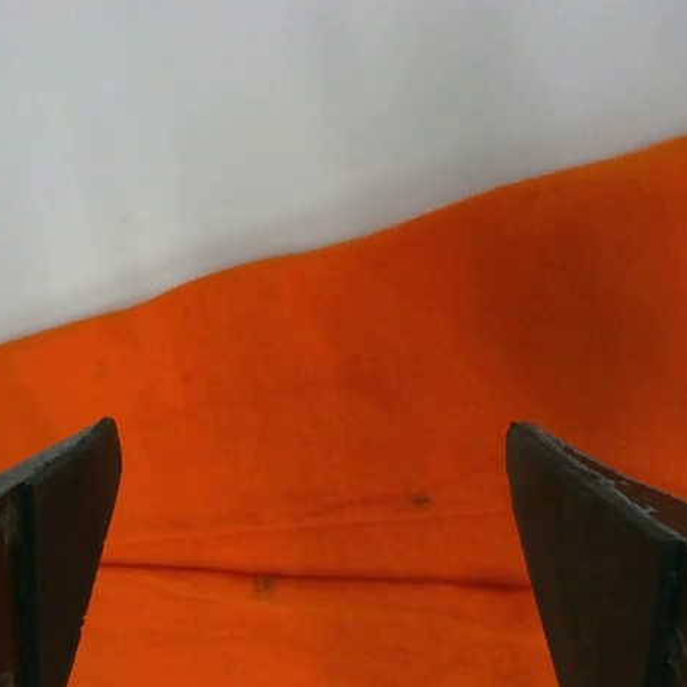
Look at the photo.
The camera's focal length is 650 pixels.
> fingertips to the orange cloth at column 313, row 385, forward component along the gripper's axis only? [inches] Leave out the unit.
2.4
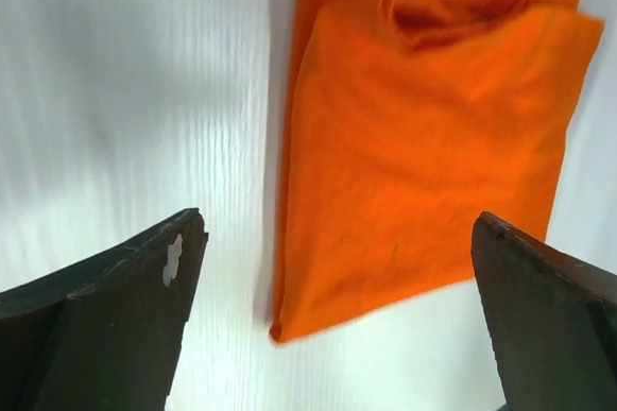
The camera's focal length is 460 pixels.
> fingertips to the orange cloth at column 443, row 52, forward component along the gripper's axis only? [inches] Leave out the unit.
4.6
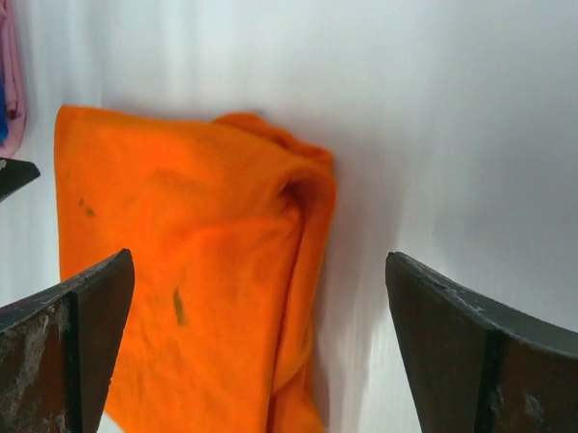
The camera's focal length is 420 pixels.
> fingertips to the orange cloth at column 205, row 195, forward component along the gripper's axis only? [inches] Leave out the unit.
2.3
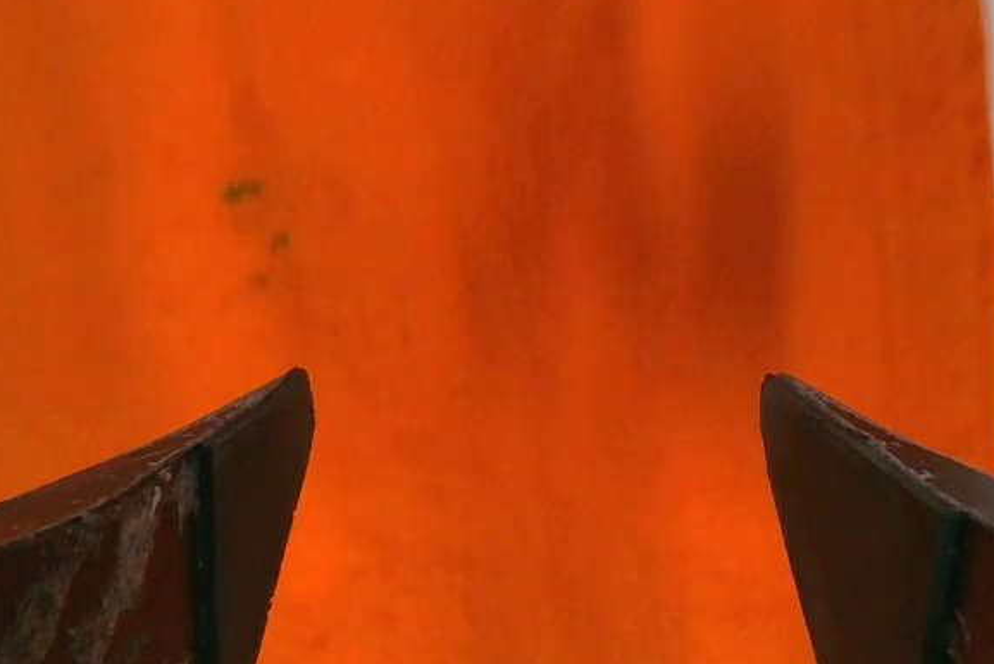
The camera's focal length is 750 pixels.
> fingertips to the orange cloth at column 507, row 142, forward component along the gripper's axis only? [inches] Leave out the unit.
3.4
